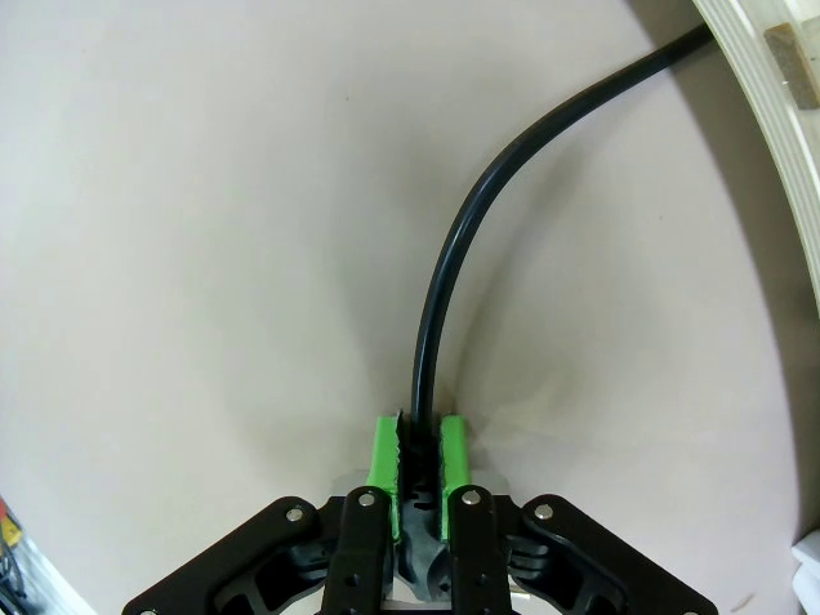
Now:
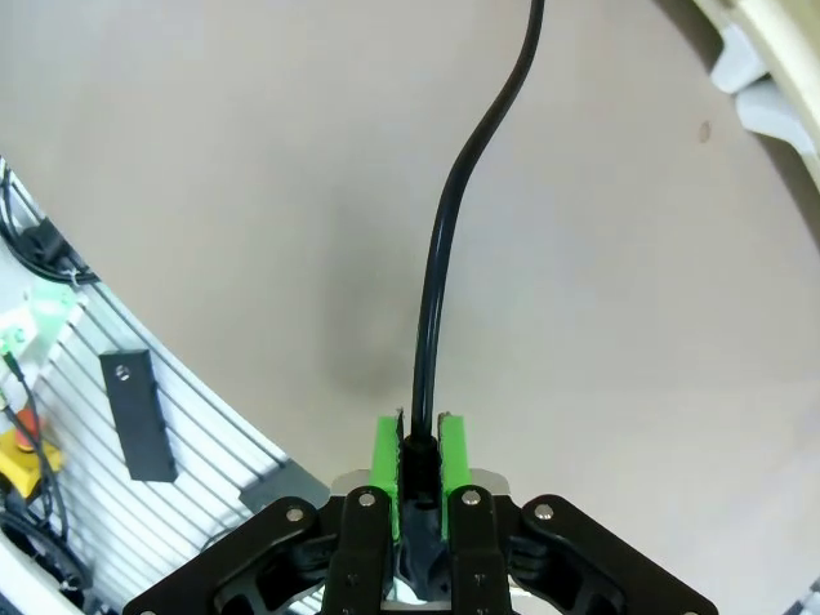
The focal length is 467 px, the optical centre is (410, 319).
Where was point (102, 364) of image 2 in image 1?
hidden
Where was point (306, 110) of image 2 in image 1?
hidden
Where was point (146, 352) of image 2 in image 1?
hidden
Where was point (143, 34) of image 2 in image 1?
[45, 321]
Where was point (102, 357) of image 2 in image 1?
hidden
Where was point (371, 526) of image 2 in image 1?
on the gripper
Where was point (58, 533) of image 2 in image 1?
[14, 586]
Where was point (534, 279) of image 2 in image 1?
out of view
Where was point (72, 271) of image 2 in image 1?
hidden
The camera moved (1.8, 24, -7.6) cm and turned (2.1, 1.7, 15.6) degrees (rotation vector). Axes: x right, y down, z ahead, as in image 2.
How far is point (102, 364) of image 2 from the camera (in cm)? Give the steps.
In image 1: hidden, so can't triangulate
Depth by eye ≈ 41.3 cm
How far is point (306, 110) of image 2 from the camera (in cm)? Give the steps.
In image 1: hidden, so can't triangulate
Depth by eye ≈ 25.0 cm
